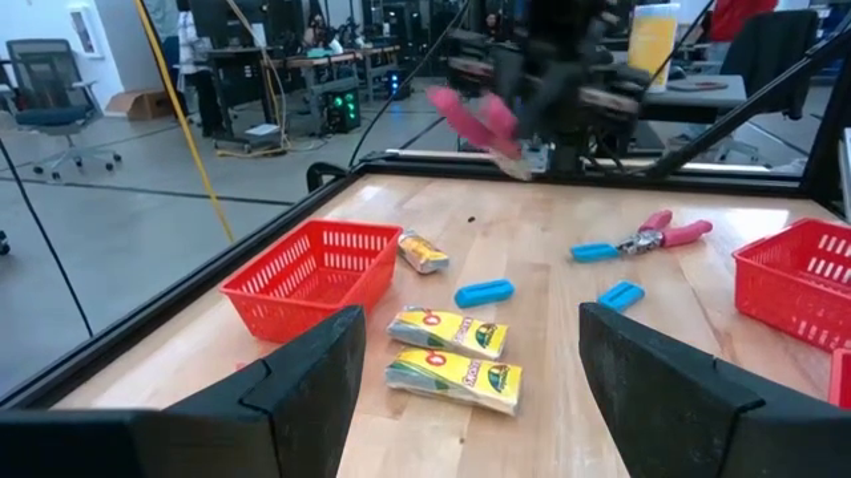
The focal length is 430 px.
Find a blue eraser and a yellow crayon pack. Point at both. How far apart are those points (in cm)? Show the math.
Blue eraser: pixel (486, 292), depth ≈ 41.5 cm
Yellow crayon pack: pixel (430, 372), depth ≈ 30.3 cm
Gap in the image plane ≈ 6.9 cm
Depth gap = 41.5 − 30.3 = 11.2 cm
Total distance = √(gap in the image plane² + depth gap²) = √(6.9² + 11.2²) = 13.2 cm
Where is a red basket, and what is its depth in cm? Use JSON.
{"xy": [323, 271], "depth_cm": 46.9}
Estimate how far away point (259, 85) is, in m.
4.400
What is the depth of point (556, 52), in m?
0.356
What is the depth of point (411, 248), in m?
0.487
